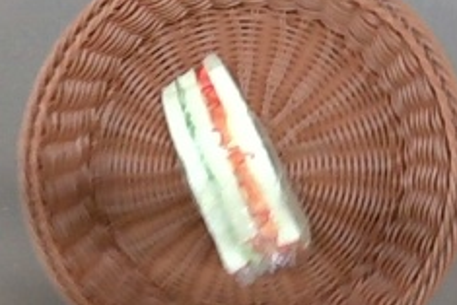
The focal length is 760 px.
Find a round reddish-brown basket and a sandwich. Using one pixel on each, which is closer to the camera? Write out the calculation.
Round reddish-brown basket: pixel (82, 249), depth ≈ 52.7 cm
Sandwich: pixel (232, 168), depth ≈ 44.3 cm
Compare the depths: 44.3 < 52.7
Answer: sandwich
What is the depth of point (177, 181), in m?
0.536
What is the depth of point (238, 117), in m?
0.459
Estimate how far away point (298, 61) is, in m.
0.506
